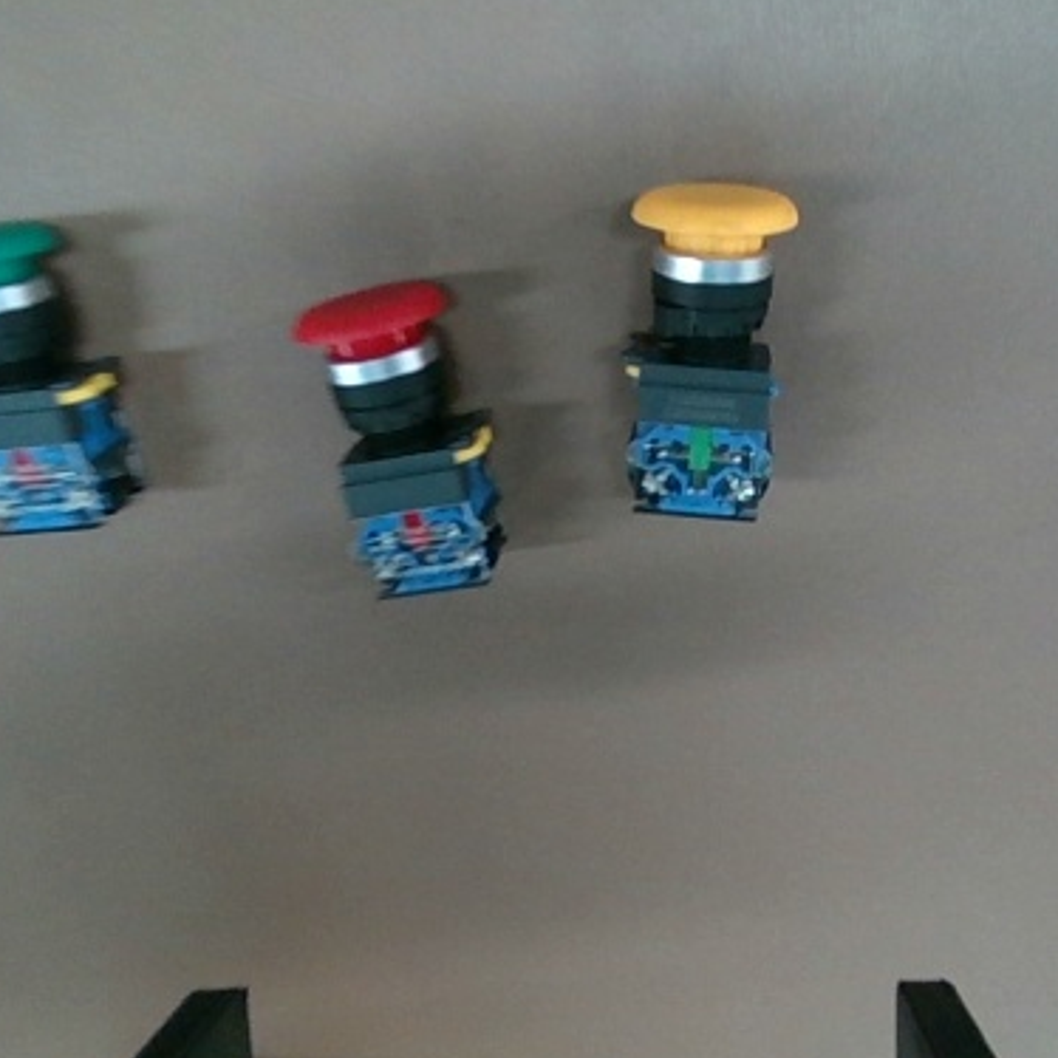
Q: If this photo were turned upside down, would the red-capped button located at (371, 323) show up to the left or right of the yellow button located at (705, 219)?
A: right
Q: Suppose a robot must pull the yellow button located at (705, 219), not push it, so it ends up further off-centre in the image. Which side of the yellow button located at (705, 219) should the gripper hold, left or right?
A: right
